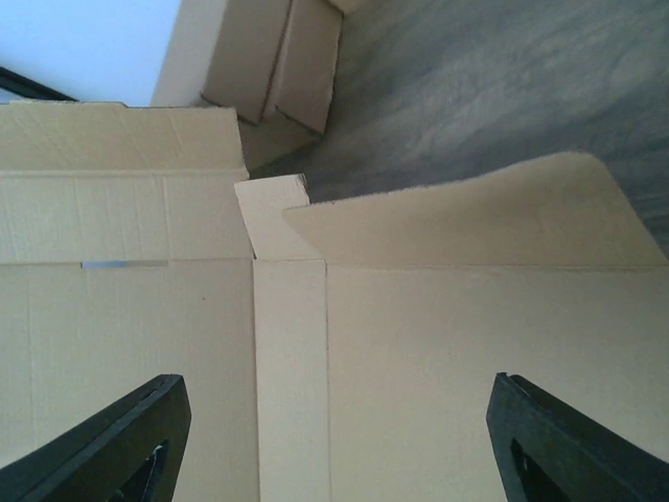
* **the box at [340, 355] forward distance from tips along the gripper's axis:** 14.5 cm
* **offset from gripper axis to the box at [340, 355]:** 0.2 cm to the right, then 10.6 cm down
